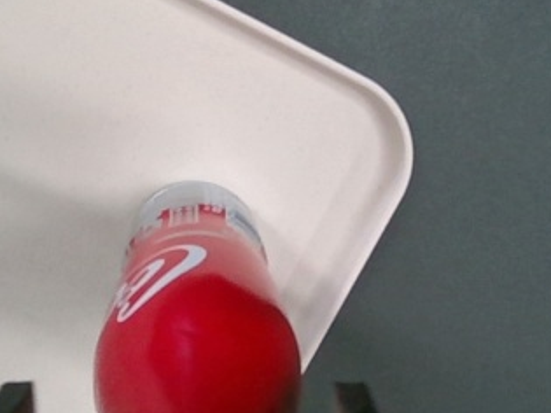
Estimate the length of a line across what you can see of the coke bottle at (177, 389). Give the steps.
Actual size ≈ 4.5 cm
Edge pixels: (95, 389), (298, 389)
Size in the image = 298 − 95 = 203 px
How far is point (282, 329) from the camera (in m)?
0.15
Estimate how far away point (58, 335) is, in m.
0.28
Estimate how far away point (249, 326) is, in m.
0.15
